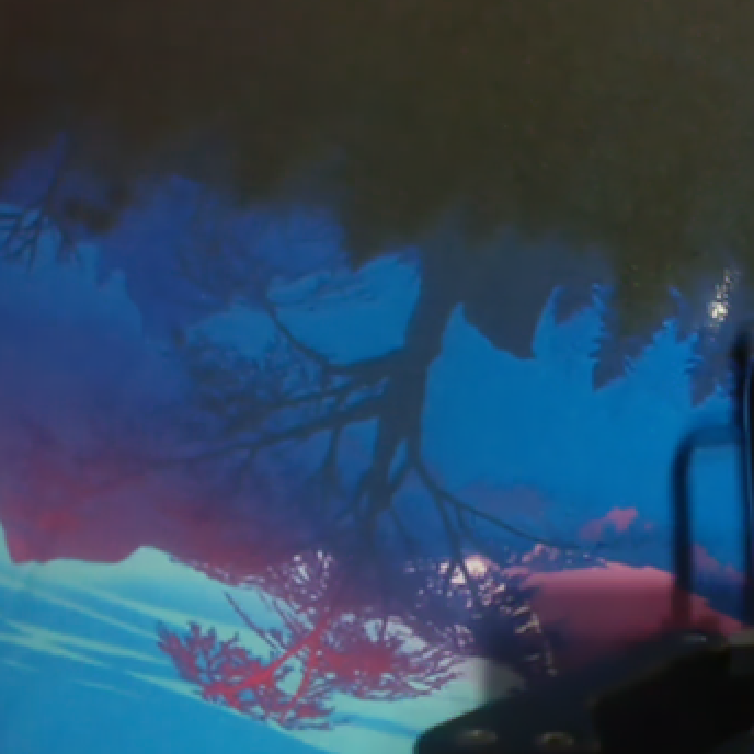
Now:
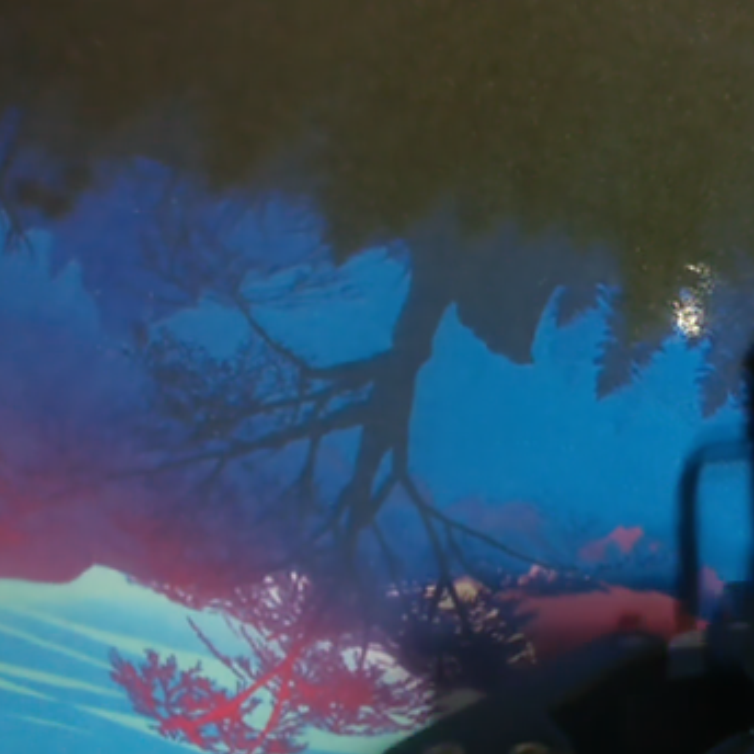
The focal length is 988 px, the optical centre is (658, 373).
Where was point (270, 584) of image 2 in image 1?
[299, 562]
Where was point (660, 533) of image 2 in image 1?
[655, 513]
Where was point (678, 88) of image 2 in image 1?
[665, 100]
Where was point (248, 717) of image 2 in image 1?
[281, 683]
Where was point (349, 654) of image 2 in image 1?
[371, 625]
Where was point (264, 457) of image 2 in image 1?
[291, 446]
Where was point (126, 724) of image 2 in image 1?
[172, 689]
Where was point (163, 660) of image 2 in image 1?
[204, 632]
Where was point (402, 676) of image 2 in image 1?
[419, 645]
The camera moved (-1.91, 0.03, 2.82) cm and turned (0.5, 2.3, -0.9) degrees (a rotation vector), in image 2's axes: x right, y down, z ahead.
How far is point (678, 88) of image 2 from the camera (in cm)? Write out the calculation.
In image 1: (665, 100)
Lens distortion: small
With the camera's turn undone = (665, 100) rotated by (-0.5, -2.3, 0.9) degrees = (630, 109)
Parallax in x = 630 - 678 = -48 px
Pixels from centre = 630 - 658 = -28 px
Depth = (focal length * move right - pixels from centre * move ahead) / parallax = (988 * (-1.91) - (-28) * 2.82) / (-48) = (-1887.08 - (-78.96)) / (-48) = -1808.12 / (-48) = 37.7 cm
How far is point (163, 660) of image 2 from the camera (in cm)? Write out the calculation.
In image 1: (204, 632)
Lens distortion: small
With the camera's turn undone = (204, 632) rotated by (-0.5, -2.3, 0.9) degrees = (150, 639)
Parallax in y = 639 - 660 = -21 px
Pixels from centre = 639 - 373 = 266 px
Depth = (focal length * move down - pixels from centre * move ahead) / parallax = (988 * 0.03 - 266 * 2.82) / (-21) = (29.64 - 750.12) / (-21) = -720.48 / (-21) = 34.3 cm
